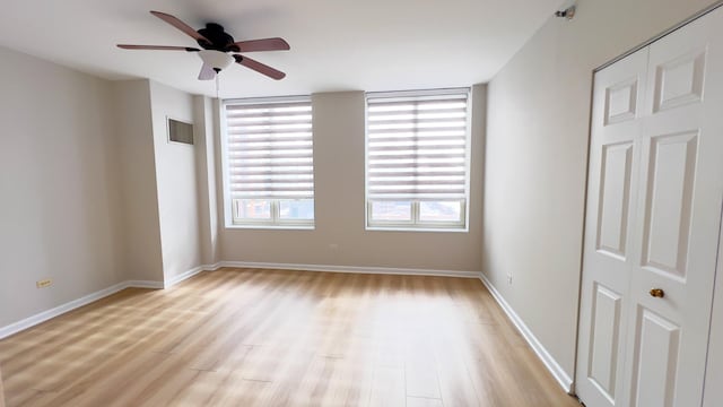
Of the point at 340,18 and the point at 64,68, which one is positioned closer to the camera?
the point at 340,18

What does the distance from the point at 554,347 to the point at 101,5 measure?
13.3 feet

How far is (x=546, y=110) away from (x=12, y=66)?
4735 millimetres

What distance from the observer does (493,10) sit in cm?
211

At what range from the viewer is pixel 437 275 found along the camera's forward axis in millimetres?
4211

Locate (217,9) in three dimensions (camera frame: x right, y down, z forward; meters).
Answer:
(-1.04, -1.40, 2.09)

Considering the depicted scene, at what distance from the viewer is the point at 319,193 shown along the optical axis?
14.3ft

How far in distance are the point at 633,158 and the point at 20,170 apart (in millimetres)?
4811

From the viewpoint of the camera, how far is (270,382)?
6.72ft

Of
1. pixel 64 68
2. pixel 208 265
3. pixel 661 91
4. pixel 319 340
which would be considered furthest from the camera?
pixel 208 265

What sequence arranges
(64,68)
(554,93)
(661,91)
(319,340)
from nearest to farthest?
(661,91)
(554,93)
(319,340)
(64,68)

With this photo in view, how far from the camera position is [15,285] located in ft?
8.96

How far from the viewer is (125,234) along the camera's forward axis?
3.79 metres

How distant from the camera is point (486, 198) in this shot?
153 inches

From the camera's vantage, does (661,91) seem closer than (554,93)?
Yes

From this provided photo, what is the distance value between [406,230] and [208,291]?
9.14 feet

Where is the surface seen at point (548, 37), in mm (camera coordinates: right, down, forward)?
(1432, -1268, 2209)

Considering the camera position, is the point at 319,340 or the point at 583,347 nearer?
the point at 583,347

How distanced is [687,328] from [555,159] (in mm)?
1257

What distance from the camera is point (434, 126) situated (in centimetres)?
413

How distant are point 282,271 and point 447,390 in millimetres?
3079

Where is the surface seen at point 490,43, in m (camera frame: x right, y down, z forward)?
(1.18, -1.46, 2.63)

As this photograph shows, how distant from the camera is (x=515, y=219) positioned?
285cm
